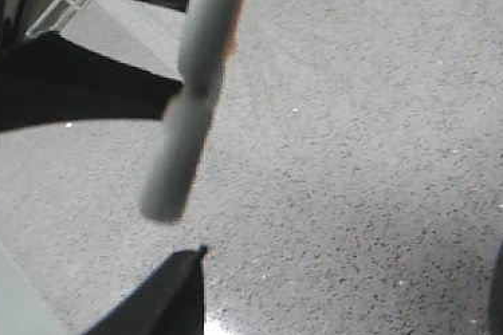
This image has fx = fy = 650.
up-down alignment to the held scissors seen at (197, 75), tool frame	0.023 m up
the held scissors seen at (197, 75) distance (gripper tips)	0.072 m
